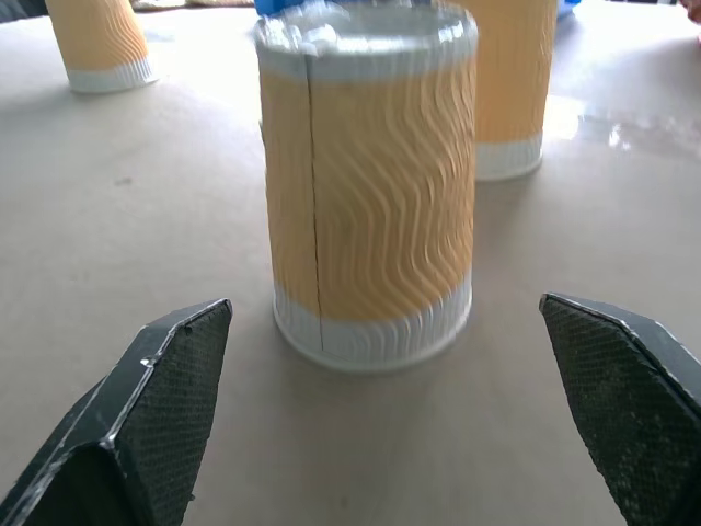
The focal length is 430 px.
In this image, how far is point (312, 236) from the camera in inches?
4.67

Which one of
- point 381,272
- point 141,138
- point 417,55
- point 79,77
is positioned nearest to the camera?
point 417,55

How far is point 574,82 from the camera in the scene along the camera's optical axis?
32.2 cm

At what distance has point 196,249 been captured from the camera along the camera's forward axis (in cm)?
18.7

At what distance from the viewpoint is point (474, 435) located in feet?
0.386

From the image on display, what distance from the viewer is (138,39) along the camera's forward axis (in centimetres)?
34.8

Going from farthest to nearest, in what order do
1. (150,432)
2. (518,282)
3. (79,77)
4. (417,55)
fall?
(79,77), (518,282), (417,55), (150,432)

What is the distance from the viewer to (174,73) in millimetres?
371

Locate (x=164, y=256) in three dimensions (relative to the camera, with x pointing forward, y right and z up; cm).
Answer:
(18.4, -7.6, 0.2)

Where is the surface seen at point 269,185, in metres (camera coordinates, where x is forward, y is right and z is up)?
(0.125, -0.021, 0.022)

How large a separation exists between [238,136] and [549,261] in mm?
198

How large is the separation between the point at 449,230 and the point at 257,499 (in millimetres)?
86

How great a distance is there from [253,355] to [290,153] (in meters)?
0.068

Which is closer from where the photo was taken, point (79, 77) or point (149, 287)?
point (149, 287)

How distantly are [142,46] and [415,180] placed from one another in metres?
0.345

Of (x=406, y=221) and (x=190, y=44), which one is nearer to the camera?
(x=406, y=221)

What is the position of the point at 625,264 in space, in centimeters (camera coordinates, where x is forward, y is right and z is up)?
(16.6, 10.9, -0.1)

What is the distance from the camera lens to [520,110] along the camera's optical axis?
0.682ft

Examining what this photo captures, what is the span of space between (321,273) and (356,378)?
3.7 centimetres

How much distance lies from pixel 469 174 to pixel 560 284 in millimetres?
67

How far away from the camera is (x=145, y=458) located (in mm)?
63

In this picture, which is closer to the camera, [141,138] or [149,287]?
[149,287]

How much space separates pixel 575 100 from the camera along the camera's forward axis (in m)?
0.296
